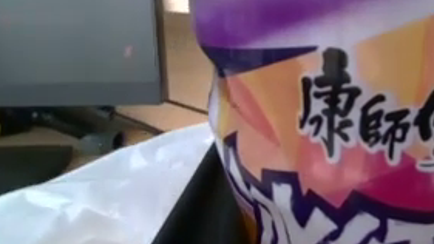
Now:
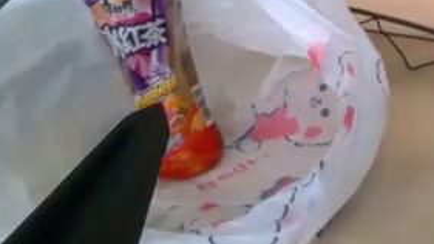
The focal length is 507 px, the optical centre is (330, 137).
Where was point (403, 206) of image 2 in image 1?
out of view
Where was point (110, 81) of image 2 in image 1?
out of view
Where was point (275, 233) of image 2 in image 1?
out of view
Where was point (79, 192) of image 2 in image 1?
on the gripper
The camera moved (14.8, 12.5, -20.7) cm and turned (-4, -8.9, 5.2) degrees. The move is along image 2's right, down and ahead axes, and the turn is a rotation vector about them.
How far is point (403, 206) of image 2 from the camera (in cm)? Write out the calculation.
Same point in image 1: out of view, so can't triangulate
Estimated depth ≈ 33.7 cm
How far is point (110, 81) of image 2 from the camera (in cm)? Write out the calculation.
Same point in image 1: out of view, so can't triangulate
Estimated depth ≈ 43.2 cm
